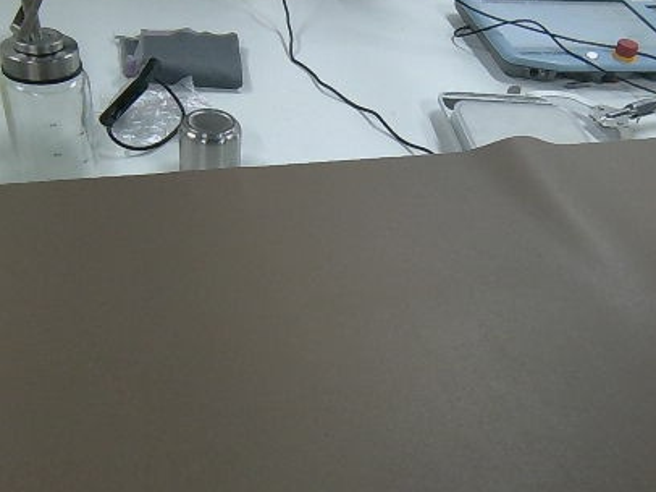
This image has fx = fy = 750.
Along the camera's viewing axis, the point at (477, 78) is 37.6 inches out.
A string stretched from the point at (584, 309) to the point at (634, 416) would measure 3.4 inches.
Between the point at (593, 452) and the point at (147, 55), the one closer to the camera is the point at (593, 452).
